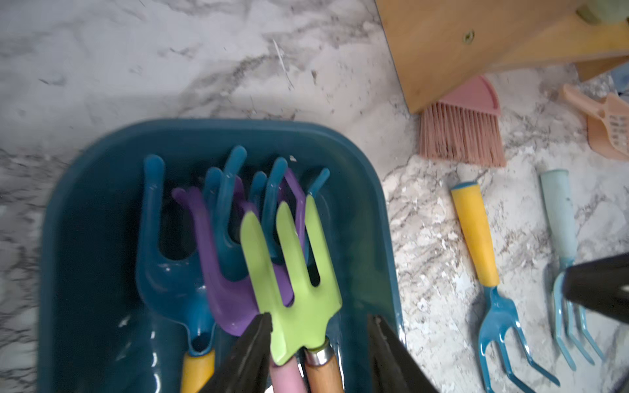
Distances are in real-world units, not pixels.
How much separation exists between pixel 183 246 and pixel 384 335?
0.464 feet

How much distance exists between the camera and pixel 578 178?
1.059ft

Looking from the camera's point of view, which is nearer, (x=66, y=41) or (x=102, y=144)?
(x=102, y=144)

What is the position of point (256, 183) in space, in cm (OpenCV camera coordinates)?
(-4.4, -1.1, 15.8)

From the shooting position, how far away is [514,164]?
0.935 ft

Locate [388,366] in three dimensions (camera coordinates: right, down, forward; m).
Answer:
(0.021, 0.046, 0.065)

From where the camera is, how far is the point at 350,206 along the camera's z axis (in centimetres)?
16.4

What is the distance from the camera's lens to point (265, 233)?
15.6 centimetres

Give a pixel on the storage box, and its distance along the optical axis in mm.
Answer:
(101, 204), 112 mm

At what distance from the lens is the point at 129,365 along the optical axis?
12.7 cm

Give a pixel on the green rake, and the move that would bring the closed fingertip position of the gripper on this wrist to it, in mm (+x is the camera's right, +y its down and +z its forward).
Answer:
(293, 271), offset (-17, -4, 58)

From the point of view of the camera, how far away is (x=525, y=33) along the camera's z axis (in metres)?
0.150

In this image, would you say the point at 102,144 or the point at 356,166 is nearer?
the point at 102,144

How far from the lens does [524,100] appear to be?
30.8 centimetres

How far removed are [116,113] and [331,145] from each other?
0.158m

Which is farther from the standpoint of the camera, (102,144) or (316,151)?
(316,151)

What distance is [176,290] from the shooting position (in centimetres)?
13.5

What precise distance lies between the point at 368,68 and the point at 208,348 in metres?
0.267

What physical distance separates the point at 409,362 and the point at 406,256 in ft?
0.543
